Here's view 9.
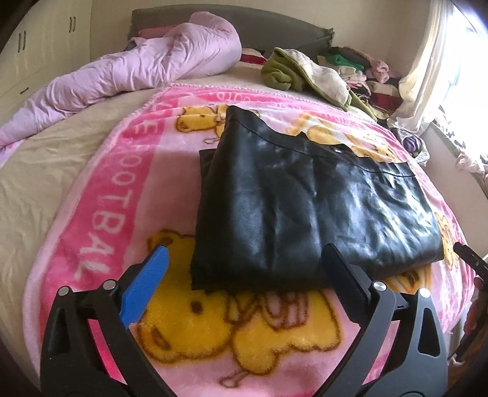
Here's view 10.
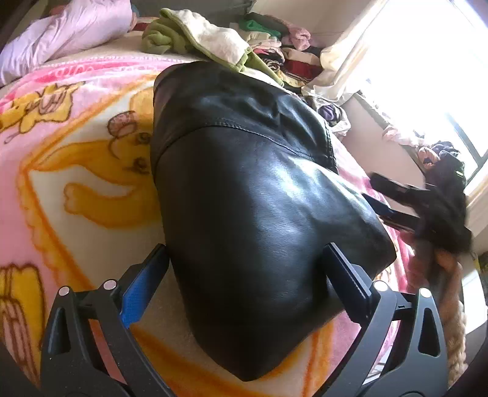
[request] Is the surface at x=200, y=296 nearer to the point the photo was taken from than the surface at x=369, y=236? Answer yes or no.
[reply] yes
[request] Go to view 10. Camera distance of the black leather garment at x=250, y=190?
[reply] Depth: 10.4 centimeters.
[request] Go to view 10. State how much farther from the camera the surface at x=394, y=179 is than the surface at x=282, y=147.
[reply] 106.2 centimeters behind.
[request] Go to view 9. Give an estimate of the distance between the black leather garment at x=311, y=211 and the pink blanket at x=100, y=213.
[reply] approx 26.5 centimeters
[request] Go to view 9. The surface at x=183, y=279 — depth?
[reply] It's roughly 16.4 centimeters from the lens.
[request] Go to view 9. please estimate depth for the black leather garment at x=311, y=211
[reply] The black leather garment at x=311, y=211 sits about 20.3 centimeters away.
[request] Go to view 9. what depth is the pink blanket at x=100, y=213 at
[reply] 19.4 centimeters.
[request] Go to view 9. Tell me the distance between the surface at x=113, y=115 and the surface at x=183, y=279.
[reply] Roughly 51.9 centimeters.
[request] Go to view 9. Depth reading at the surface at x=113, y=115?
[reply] Maybe 41.7 centimeters.
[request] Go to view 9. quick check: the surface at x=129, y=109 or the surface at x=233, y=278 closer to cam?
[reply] It's the surface at x=233, y=278.
